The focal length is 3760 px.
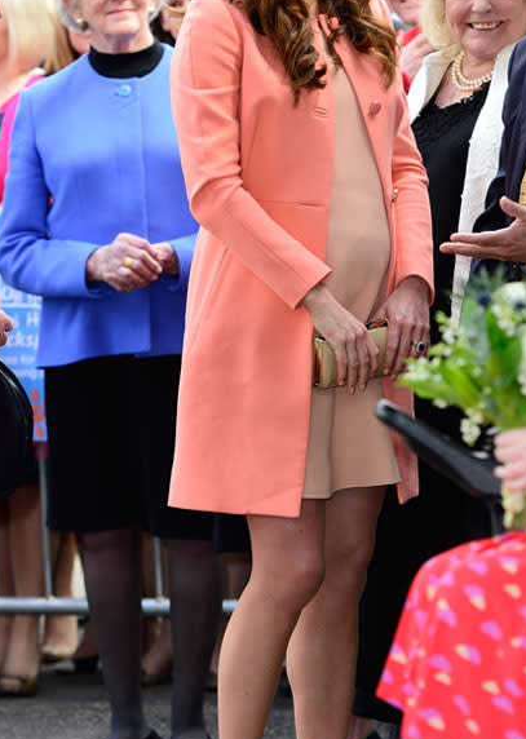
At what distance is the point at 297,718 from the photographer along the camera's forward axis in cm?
917

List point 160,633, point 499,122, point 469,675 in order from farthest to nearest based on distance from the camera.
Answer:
1. point 160,633
2. point 499,122
3. point 469,675

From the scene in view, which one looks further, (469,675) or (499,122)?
(499,122)

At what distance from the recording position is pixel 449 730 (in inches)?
233

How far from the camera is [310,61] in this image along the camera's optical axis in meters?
8.79

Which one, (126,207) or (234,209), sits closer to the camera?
(234,209)

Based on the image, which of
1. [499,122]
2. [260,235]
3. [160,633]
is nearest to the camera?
[260,235]

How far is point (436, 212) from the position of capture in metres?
10.7

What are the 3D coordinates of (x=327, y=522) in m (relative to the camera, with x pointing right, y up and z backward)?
(0.16, -0.37, -9.11)

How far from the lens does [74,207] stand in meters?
11.7

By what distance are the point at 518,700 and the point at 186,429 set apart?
3.19 metres

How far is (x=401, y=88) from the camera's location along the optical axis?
952cm

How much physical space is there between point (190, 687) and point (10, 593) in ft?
10.4

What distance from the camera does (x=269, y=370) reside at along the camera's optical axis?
8.73 metres

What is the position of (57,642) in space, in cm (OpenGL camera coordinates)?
(-83, -110, -1514)

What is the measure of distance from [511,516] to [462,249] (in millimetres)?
2691

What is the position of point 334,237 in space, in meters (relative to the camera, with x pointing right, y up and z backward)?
(0.17, 0.31, -8.89)

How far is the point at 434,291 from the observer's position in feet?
33.7

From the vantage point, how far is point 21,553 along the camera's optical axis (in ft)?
47.1

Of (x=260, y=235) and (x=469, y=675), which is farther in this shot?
(x=260, y=235)

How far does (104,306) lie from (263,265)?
119 inches

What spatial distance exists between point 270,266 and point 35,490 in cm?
600

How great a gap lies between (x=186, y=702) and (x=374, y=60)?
297 centimetres
